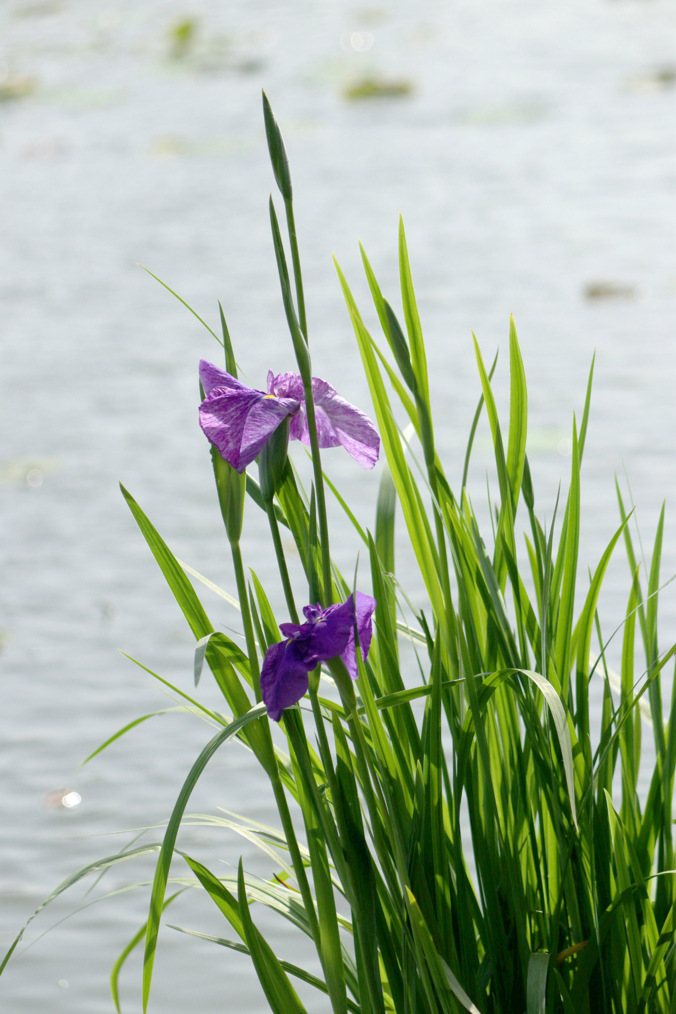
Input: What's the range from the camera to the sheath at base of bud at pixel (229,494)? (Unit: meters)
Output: The sheath at base of bud at pixel (229,494) sits about 1.111 meters away.
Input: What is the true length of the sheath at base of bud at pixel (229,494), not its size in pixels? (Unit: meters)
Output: Roughly 0.069 meters.
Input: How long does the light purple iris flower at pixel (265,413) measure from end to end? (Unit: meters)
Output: Roughly 0.122 meters.
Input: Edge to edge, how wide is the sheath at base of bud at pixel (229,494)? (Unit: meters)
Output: About 0.018 meters across.
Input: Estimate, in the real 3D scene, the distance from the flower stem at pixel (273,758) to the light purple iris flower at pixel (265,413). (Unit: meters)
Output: It's about 0.264 meters.
